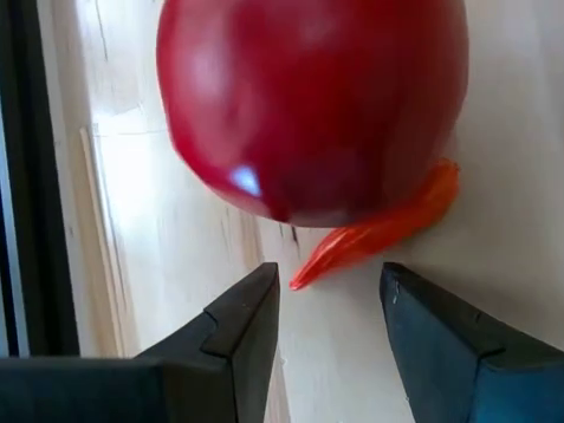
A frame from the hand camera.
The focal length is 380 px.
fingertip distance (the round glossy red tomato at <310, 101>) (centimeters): 6.2
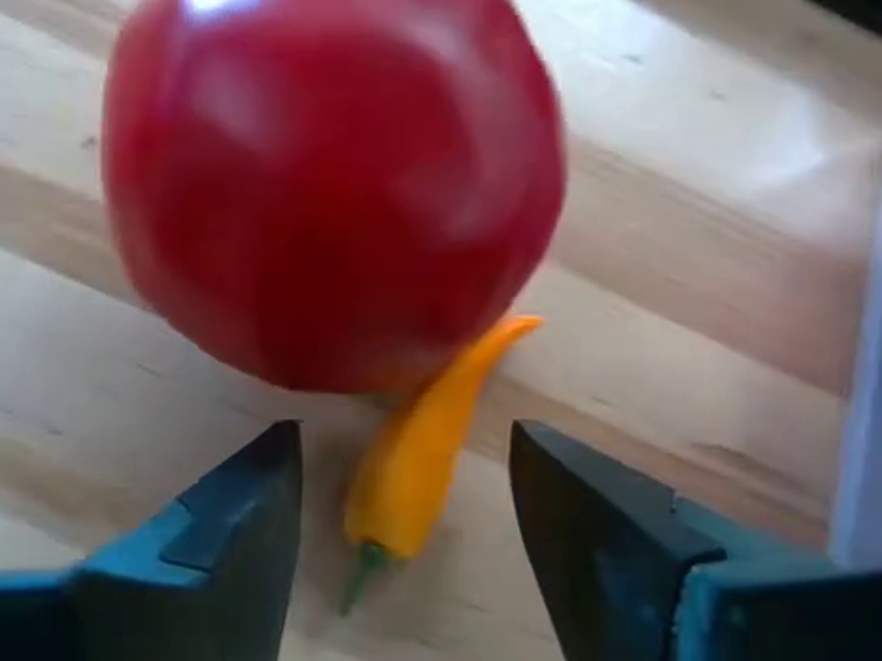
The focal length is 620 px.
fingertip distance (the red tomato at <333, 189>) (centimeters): 5.7
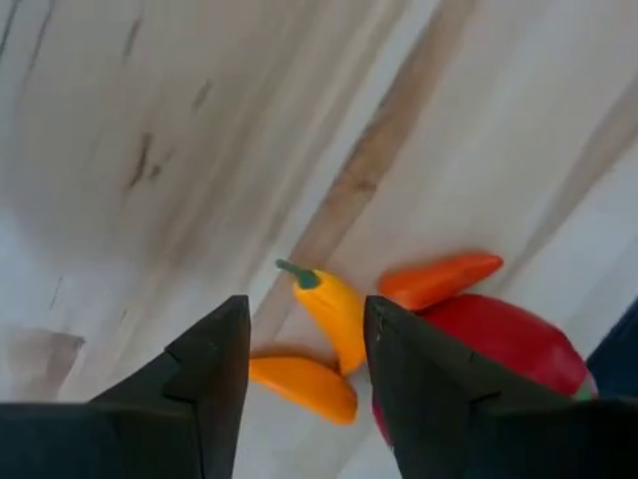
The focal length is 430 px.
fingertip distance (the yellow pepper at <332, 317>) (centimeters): 2.2
